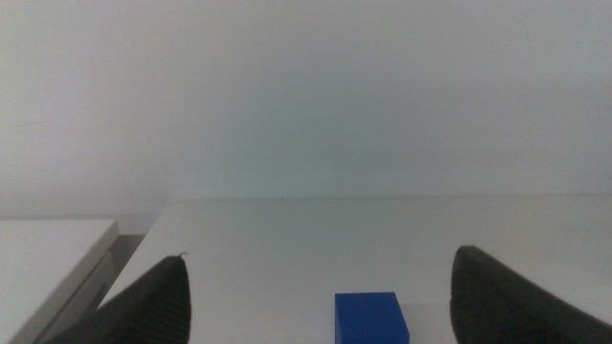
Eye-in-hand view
gripper tip distance to the blue cube ... 23.5cm.
